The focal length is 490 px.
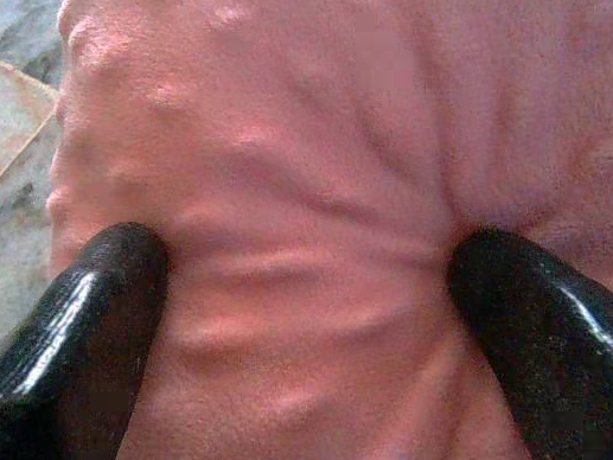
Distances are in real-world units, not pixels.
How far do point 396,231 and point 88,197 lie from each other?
0.064 meters

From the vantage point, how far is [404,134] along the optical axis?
0.092 meters

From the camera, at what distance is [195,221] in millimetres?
92

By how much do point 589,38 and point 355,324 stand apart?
0.217 feet

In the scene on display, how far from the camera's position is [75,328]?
63mm

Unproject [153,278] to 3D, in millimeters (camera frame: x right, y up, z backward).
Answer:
(-29, -9, -90)

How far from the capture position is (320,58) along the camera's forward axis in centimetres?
8.9

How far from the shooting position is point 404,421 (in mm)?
86

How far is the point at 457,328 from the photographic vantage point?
0.096 metres

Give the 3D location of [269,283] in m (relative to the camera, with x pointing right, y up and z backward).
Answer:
(-0.007, -0.010, -0.089)

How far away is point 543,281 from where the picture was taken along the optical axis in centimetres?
7.6

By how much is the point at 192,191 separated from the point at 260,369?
1.39 inches

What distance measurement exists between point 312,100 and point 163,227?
0.125ft

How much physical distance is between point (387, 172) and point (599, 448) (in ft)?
0.176

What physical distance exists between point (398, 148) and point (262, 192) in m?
0.027

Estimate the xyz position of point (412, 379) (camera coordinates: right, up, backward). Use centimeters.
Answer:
(1.9, -2.8, -9.0)

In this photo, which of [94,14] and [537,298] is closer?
[537,298]

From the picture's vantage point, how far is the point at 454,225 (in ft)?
0.324

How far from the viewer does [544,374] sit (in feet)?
0.242
